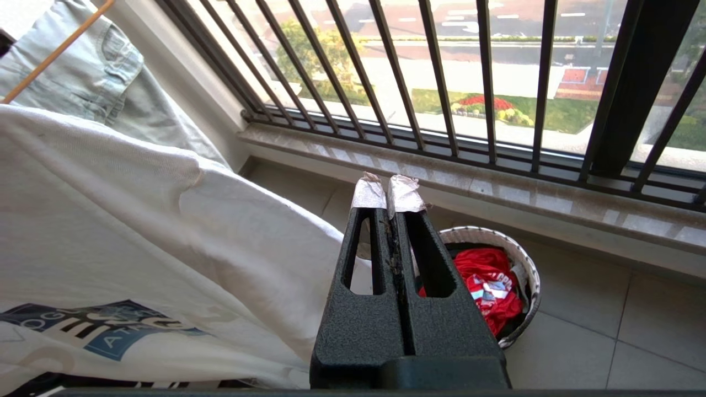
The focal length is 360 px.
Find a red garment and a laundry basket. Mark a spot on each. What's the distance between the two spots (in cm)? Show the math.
Red garment: at (481, 263), depth ≈ 100.0 cm
Laundry basket: at (474, 235), depth ≈ 106.5 cm
Gap in the image plane ≈ 7.4 cm
Depth gap = 106.5 - 100.0 = 6.5 cm
Straight-line distance = sqrt(gap in the image plane^2 + depth gap^2) = sqrt(7.4^2 + 6.5^2) = 9.8 cm
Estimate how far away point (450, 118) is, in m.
1.121
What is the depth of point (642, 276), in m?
1.093
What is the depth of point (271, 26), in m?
1.230
